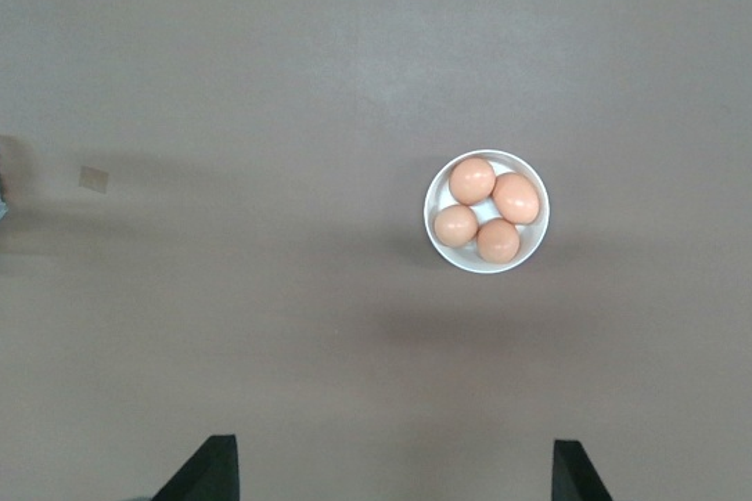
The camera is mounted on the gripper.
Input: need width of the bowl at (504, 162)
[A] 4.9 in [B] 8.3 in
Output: [A]
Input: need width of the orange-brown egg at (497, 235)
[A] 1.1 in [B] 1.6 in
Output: [B]
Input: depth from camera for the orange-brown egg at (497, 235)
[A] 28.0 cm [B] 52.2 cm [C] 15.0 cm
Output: [B]
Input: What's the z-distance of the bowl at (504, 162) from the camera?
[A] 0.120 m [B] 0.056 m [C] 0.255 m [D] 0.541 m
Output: [D]
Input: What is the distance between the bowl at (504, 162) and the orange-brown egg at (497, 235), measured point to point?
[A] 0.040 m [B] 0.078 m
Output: [B]
